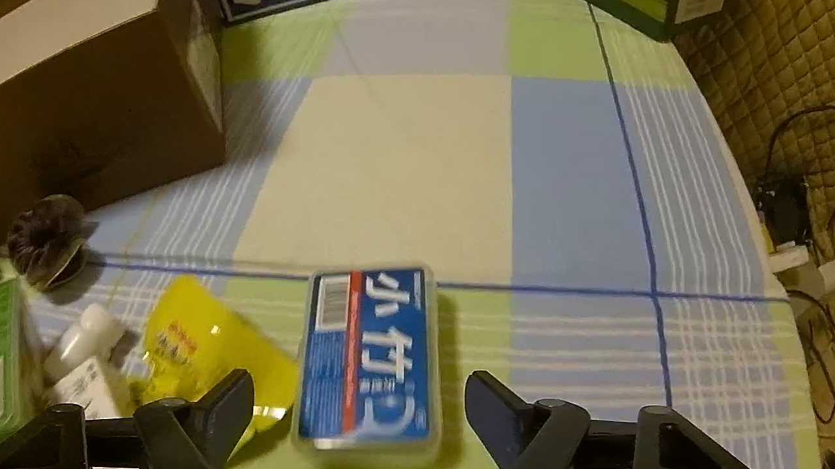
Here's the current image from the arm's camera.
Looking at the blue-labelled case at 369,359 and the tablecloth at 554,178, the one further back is the tablecloth.
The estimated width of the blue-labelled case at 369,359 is 5.2 cm.
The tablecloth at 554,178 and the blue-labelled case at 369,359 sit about 15.7 cm from each other.
